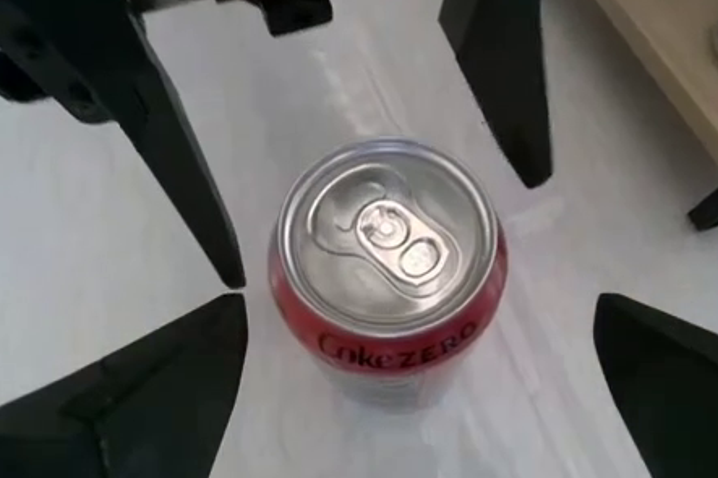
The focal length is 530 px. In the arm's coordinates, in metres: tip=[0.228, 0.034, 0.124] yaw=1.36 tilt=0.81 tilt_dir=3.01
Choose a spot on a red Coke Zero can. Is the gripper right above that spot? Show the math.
Red Coke Zero can: pixel (388, 271)
Spot straight below the gripper: (427, 329)
Offset right in the picture ≈ -0.009 m
Offset up in the picture ≈ 0.013 m
Picture right, in the arm's axes = (cos(yaw), sin(yaw)) = (cos(1.36), sin(1.36)) = (0.209, 0.978)
Picture up, in the arm's axes = (-sin(yaw), cos(yaw)) = (-0.978, 0.209)
Move = offset right × picture right + offset up × picture up = -0.009 × (0.209, 0.978) + 0.013 × (-0.978, 0.209) = (-0.015, -0.006) m
New position = tip + move = (0.228, 0.034) + (-0.015, -0.006) = (0.213, 0.028) m
Length of the move = √((-0.015)² + (-0.006)²) = 0.016 m
Lined up (within 0.02 m)? 0.016 < 0.02, so yes
